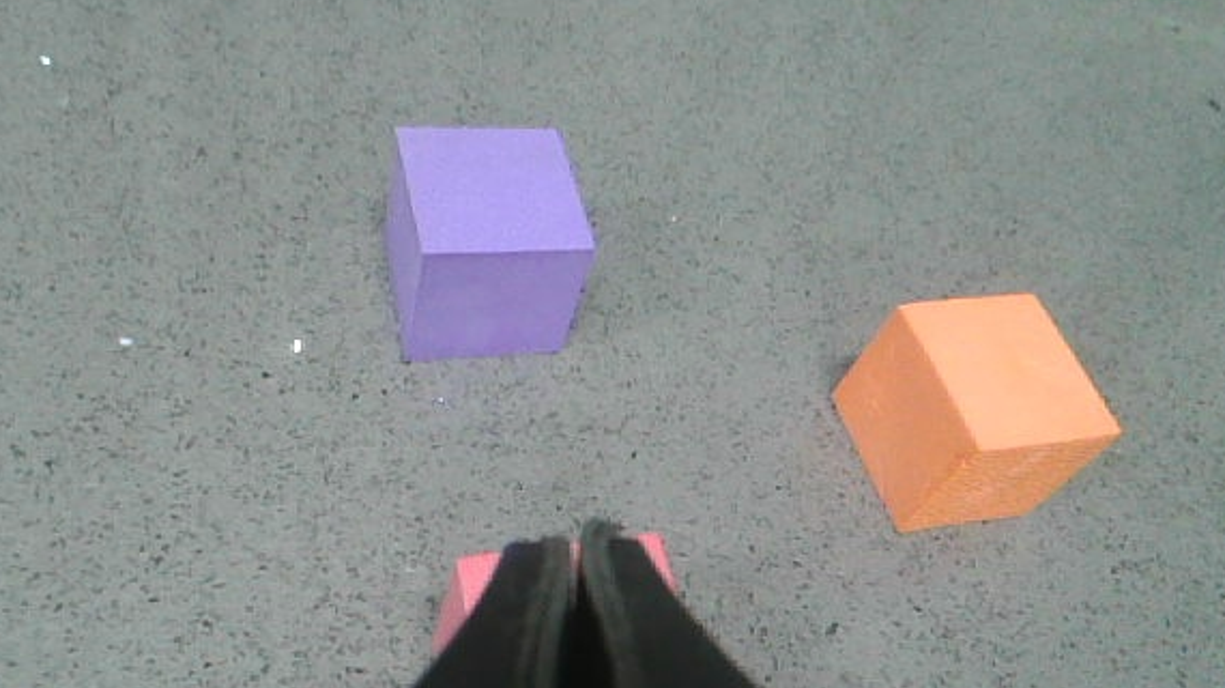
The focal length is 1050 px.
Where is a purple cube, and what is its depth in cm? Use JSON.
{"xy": [491, 239], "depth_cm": 35.1}
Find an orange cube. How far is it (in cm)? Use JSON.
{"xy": [972, 411], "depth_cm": 35.0}
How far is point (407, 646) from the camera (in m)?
0.324
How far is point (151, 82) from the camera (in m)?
0.445
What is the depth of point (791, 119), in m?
0.525
